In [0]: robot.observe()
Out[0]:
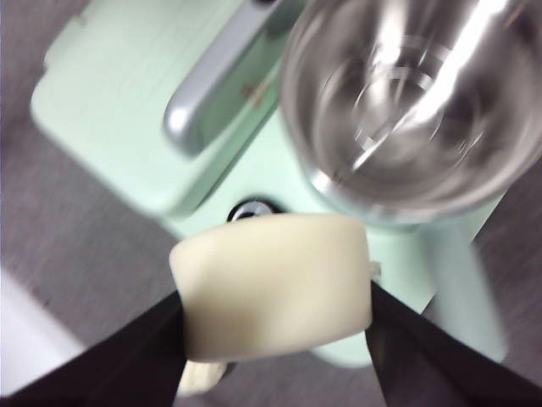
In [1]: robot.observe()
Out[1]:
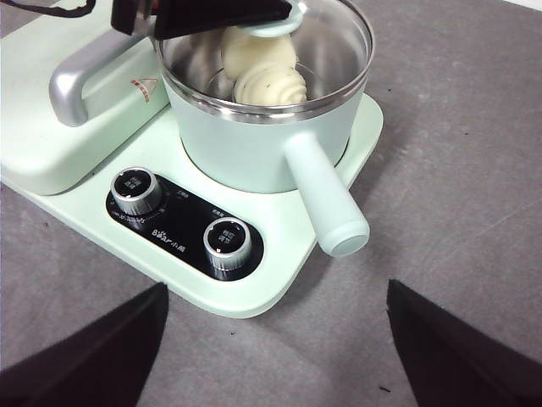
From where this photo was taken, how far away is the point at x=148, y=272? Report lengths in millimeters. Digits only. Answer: 276
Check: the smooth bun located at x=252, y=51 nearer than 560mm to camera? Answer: yes
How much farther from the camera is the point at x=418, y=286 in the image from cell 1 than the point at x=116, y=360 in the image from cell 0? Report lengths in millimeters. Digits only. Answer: 253
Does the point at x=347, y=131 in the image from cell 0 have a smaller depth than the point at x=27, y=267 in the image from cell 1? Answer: yes
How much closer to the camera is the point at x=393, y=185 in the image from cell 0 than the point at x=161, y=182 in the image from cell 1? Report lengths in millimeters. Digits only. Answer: 68
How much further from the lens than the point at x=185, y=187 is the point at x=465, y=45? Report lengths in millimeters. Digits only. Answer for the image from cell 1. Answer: 215
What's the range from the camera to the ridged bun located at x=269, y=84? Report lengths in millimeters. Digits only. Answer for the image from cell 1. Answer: 290
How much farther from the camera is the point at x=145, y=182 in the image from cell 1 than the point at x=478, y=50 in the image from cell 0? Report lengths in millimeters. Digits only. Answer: 45
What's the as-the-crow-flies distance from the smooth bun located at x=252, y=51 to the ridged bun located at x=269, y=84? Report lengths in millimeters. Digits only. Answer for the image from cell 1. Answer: 42
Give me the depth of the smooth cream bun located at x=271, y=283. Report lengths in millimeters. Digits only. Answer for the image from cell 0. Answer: 104
